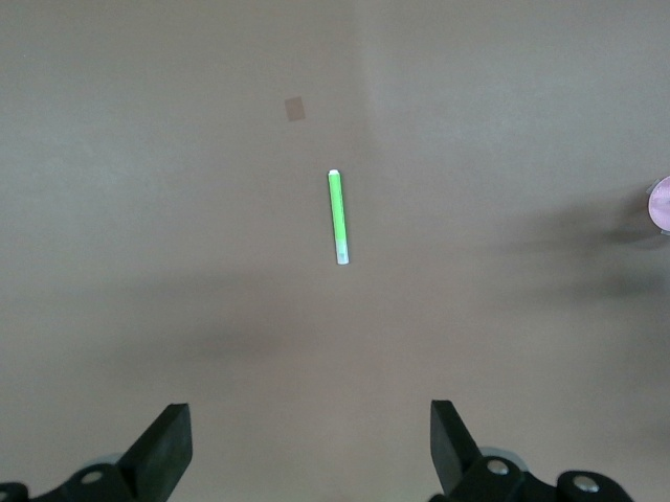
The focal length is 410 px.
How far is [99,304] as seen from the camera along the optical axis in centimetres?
60.0

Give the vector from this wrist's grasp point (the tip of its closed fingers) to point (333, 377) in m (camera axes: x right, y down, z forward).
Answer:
(0.003, 0.122, 0.452)

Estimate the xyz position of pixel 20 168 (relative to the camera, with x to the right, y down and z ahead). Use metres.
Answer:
(-0.449, -0.122, 0.568)

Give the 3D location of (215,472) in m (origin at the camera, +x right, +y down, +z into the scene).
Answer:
(-0.197, 0.348, 0.645)

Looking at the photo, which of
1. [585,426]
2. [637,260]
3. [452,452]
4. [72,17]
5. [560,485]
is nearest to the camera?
[560,485]

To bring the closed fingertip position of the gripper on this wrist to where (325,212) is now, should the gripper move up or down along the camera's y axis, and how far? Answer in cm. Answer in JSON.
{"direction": "up", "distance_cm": 12.3}

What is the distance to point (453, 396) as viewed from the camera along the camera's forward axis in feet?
2.032

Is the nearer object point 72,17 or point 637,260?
point 72,17

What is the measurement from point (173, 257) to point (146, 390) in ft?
0.710

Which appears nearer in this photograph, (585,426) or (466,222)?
(466,222)

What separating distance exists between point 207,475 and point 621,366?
0.666m

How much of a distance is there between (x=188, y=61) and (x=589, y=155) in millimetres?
563

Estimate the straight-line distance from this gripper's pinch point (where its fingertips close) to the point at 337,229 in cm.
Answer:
42.1

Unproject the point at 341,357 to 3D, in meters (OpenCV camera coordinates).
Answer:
(0.005, 0.153, 0.610)

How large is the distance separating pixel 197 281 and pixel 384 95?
14.71 inches

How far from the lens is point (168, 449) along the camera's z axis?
130 millimetres

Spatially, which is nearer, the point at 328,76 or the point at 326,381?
the point at 328,76

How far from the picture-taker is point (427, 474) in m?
0.642

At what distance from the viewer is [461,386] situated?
2.023 ft

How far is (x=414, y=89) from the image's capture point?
54.5 centimetres

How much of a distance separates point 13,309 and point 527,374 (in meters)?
0.781

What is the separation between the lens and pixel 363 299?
59.6cm

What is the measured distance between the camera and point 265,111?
55.2 cm

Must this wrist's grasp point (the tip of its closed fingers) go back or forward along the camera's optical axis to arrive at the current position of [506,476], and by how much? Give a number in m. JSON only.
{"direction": "back", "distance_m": 0.065}

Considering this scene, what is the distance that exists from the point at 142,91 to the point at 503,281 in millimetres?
571

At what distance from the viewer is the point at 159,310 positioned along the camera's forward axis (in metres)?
0.601

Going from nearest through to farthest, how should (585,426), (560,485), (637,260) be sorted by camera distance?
(560,485), (637,260), (585,426)
